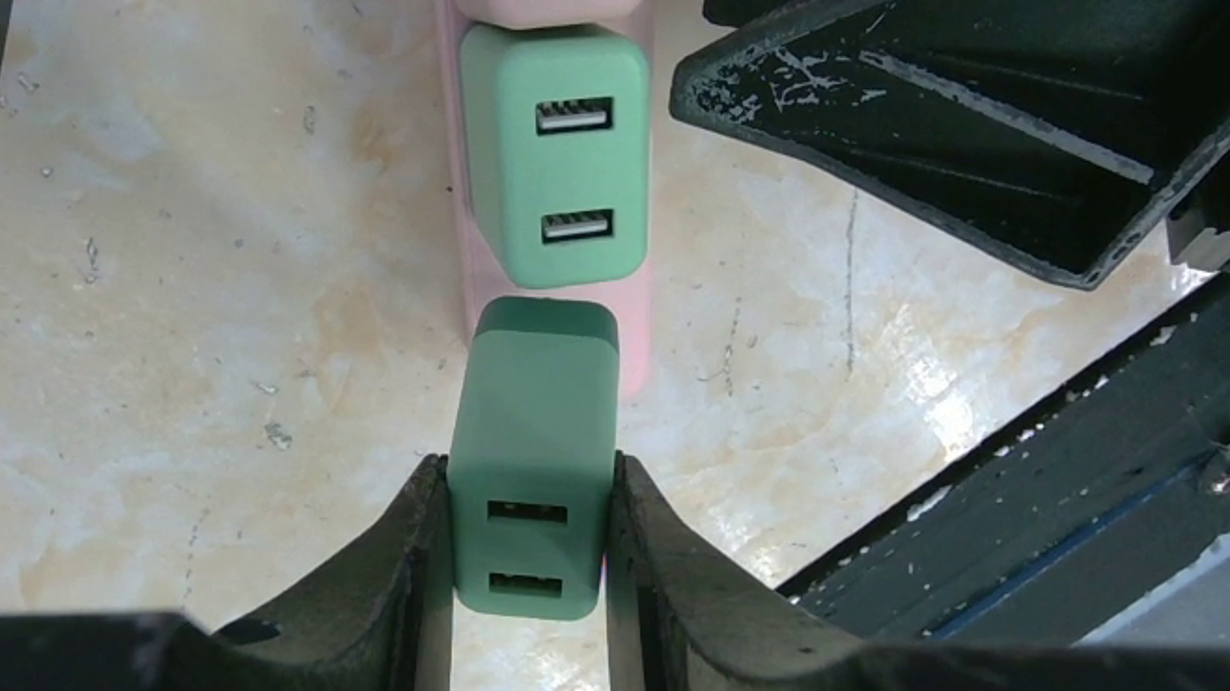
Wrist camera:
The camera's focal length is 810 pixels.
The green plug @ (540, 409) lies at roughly 12.7 cm from the camera.
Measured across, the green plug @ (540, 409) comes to 2.4 cm.
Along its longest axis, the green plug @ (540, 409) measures 5.5 cm.
